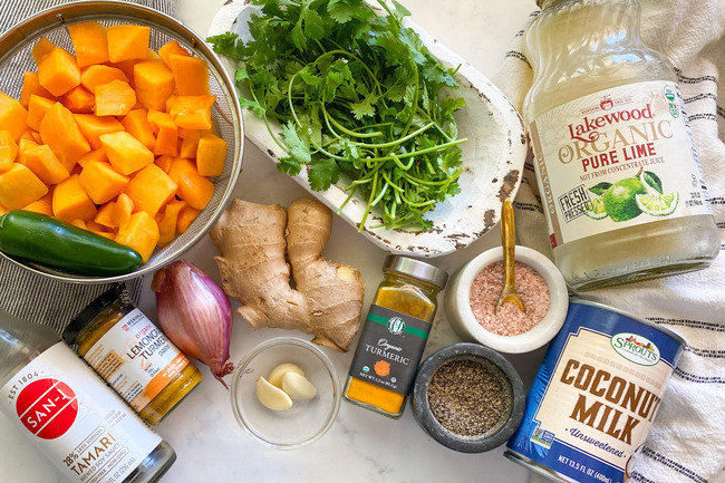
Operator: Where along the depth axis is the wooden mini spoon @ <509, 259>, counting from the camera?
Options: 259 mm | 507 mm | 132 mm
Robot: 507 mm
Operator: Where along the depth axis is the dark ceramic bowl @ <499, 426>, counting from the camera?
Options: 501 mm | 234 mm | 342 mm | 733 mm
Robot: 501 mm
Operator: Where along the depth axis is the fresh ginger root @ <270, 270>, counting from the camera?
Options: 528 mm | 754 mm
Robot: 528 mm
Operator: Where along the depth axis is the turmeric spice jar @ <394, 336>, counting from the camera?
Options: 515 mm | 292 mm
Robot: 515 mm
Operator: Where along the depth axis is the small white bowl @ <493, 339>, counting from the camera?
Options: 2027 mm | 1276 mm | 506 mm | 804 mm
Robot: 506 mm
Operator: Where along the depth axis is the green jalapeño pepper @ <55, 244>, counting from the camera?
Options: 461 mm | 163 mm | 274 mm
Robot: 461 mm
